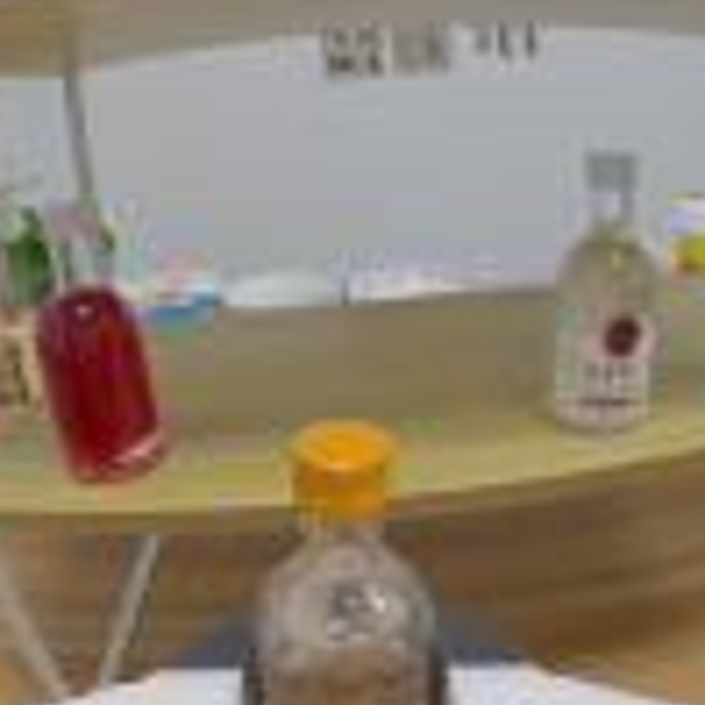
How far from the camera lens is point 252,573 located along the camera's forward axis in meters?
0.387

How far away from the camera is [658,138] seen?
75.91 inches

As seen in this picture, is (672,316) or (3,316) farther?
(3,316)

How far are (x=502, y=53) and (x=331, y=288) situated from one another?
155.3 cm

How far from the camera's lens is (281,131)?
1886 mm

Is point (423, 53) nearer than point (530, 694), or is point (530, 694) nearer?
point (530, 694)

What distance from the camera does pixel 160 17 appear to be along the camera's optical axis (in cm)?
18.8

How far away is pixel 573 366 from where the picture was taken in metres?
0.209

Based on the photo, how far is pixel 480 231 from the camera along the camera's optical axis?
2043mm

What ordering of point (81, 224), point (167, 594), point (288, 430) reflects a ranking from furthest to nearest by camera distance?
1. point (167, 594)
2. point (288, 430)
3. point (81, 224)

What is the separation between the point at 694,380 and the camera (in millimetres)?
243

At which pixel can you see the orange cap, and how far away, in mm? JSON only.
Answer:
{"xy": [345, 466], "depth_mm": 93}

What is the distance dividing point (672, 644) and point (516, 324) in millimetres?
207

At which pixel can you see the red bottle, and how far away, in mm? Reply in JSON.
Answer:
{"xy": [96, 380], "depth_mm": 197}

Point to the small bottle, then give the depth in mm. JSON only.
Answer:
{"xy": [345, 658], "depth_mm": 99}

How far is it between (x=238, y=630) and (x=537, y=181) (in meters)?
2.072

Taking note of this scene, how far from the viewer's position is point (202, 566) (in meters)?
0.394

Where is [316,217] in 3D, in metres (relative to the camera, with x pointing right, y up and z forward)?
(-0.115, 0.442, 2.002)

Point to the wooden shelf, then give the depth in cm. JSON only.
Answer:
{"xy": [423, 437], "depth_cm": 22.8}

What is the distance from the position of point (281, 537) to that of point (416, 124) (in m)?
1.726

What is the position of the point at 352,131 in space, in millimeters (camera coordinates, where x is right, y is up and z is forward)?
(4, 701, 1896)
